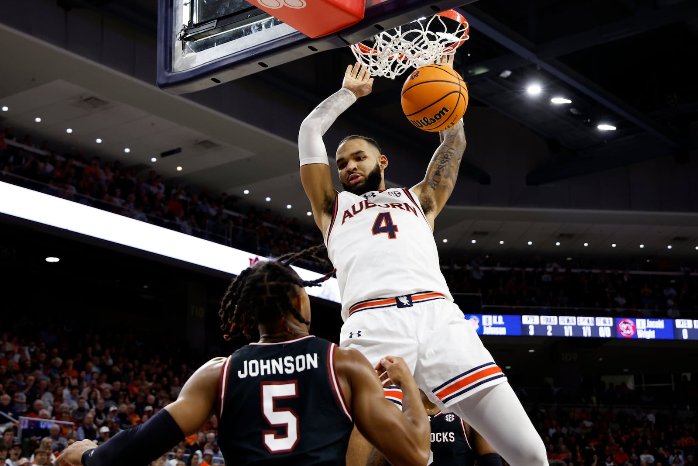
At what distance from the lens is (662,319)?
933 inches

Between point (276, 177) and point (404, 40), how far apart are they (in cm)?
1708

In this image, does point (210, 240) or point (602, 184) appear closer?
point (210, 240)

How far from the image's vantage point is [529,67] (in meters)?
18.4

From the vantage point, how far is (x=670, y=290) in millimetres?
26000

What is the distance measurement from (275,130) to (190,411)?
17039 mm

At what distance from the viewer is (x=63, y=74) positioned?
16.3m

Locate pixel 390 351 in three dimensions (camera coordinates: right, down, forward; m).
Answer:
(0.18, 0.53, 3.56)

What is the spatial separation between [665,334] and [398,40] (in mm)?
20949

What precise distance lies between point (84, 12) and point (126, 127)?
3455 millimetres

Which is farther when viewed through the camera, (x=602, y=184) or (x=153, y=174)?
(x=602, y=184)

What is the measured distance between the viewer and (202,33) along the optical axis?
165 inches

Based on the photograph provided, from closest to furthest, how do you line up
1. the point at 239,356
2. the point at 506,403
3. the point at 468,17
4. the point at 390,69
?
the point at 239,356 < the point at 506,403 < the point at 390,69 < the point at 468,17

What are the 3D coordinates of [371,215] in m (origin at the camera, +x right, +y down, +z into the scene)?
(0.11, -0.09, 3.95)

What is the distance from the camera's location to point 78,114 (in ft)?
59.3

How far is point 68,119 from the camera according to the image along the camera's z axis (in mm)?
18250

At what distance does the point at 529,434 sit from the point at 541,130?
1951 cm

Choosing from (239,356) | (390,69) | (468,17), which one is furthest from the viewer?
(468,17)

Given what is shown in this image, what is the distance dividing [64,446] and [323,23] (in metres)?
7.83

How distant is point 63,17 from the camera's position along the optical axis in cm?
1556

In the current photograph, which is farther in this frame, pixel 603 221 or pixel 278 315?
pixel 603 221

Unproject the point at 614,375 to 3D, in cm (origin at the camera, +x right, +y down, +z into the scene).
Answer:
(1116, 599, 3362)

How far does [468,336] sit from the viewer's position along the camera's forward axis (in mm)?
3697
